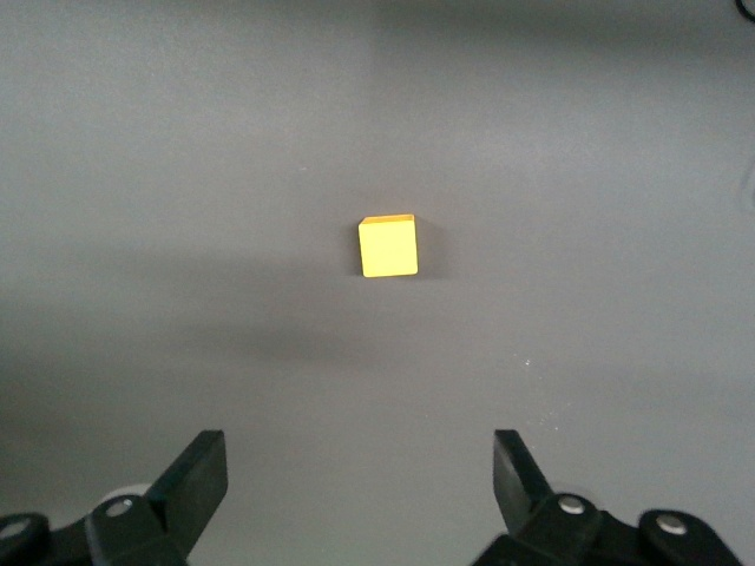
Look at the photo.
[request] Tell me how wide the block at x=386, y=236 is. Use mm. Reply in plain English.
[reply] A grasp on the block at x=386, y=236 requires a jaw opening of about 50 mm.
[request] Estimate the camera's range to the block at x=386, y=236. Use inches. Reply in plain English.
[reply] The range from the camera to the block at x=386, y=236 is 16 in.
